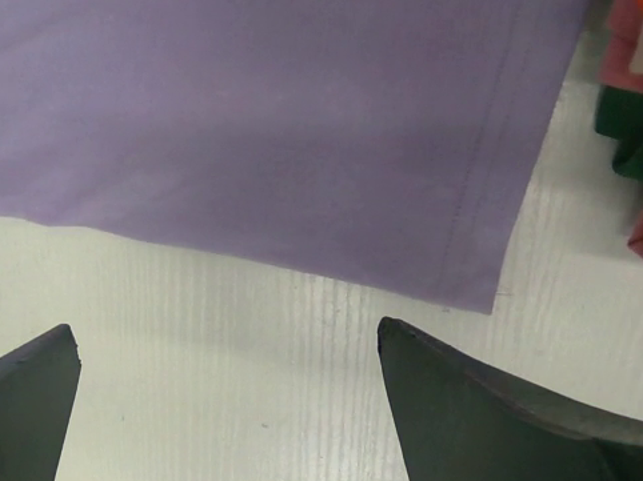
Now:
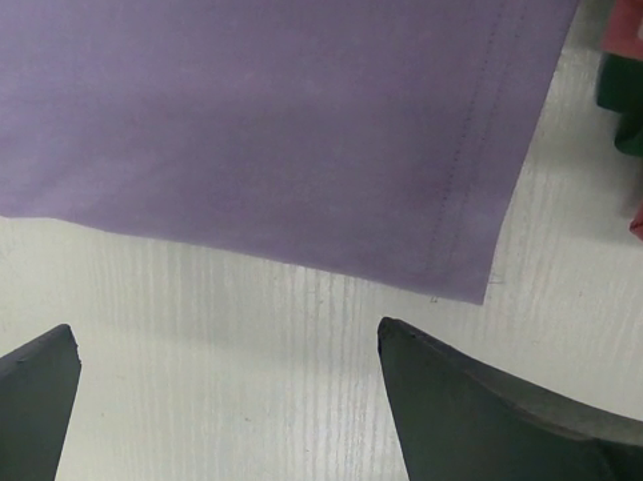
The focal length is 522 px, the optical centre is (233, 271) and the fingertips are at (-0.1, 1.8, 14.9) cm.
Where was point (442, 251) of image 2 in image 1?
[453, 263]
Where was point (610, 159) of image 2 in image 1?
[608, 181]
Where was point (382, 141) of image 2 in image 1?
[398, 162]
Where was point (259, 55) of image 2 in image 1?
[288, 81]
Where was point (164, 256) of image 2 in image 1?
[191, 265]
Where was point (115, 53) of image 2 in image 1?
[155, 77]
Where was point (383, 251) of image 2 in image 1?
[398, 263]
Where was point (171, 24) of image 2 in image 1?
[208, 53]
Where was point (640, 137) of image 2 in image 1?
[636, 161]
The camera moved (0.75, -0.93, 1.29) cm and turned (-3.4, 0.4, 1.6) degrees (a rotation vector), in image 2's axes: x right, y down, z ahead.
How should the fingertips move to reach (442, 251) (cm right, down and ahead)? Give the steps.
Same point in image 1: (453, 263)
Lens distortion: small
With the camera's turn undone = (453, 263) rotated by (3.4, -0.4, -1.6) degrees = (449, 226)
Shift in y = 226 - 251 = -25 px
Pixels from centre = 226 - 271 = -45 px
Depth = (focal length × move down - pixels from centre × move ahead) / shift = (522 × (-0.93) - (-45) × 1.29) / (-25) = (-485.46 - (-58.05)) / (-25) = -427.41 / (-25) = 17.1 cm
Right of the camera = (x - centre x) × depth / focal length = (442 - 233) × 17.1 / 522 = 6.8 cm
Down from the camera = (y - centre y) × depth / focal length = (251 - 271) × 17.1 / 522 = -0.7 cm
Offset = (right, down, depth) - fingertips = (6.8, -0.7, 17.1) - (-0.1, 1.8, 14.9) = (6.9, -2.5, 2.2) cm
Between the fingers? no
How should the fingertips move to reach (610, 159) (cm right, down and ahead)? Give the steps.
Same point in image 1: (608, 181)
Lens distortion: small
With the camera's turn undone = (608, 181) rotated by (3.4, -0.4, -1.6) degrees = (604, 139)
Shift in y = 139 - 159 = -20 px
Pixels from centre = 139 - 271 = -132 px
Depth = (focal length × move down - pixels from centre × move ahead) / shift = (522 × (-0.93) - (-132) × 1.29) / (-20) = (-485.46 - (-170.28)) / (-20) = -315.18 / (-20) = 15.8 cm
Right of the camera ≈ 11.6 cm
Down from the camera ≈ -3.4 cm
Offset = (right, down, depth) - fingertips = (11.6, -3.4, 15.8) - (-0.1, 1.8, 14.9) = (11.7, -5.2, 0.9) cm
Between the fingers? no
